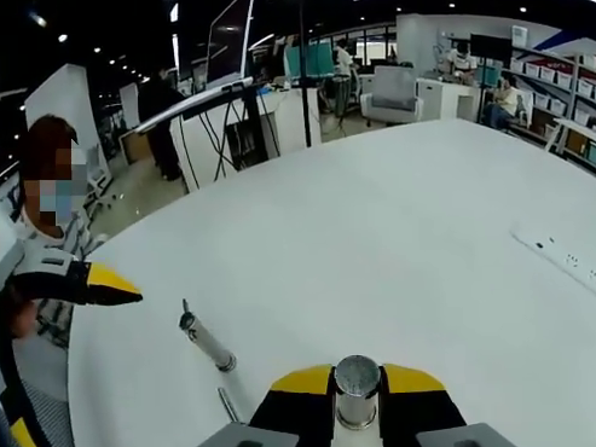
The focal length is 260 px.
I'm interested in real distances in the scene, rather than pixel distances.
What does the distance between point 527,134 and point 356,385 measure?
4.735 m

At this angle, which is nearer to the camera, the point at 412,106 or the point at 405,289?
the point at 405,289

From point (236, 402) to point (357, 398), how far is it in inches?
4.45

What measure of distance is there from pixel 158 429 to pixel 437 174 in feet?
1.643

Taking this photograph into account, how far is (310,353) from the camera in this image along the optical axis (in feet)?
0.576

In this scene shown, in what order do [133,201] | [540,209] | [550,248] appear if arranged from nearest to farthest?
[550,248]
[540,209]
[133,201]

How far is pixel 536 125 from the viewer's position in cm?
273.7

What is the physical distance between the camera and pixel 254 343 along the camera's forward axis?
0.191m

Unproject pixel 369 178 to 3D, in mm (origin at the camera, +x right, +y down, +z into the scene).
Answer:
(112, -74, 396)

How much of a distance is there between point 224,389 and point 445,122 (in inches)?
35.27

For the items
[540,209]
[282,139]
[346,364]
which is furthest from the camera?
[282,139]

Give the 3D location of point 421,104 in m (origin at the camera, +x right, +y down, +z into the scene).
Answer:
(1.410, -1.503, 2.614)

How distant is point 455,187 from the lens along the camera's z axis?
0.343m

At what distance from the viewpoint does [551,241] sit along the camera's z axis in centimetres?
21.1

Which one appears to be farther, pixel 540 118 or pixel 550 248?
pixel 540 118

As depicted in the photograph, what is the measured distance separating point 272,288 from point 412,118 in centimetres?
292.6

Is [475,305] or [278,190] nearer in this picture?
[475,305]

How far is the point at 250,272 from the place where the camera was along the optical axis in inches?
10.31

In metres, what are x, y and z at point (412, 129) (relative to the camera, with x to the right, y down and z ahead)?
(0.304, -0.269, 0.625)

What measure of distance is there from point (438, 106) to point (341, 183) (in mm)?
3076

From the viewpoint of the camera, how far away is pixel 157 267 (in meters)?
0.298

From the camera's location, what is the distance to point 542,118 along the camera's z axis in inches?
102.31

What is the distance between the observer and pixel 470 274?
0.204 m
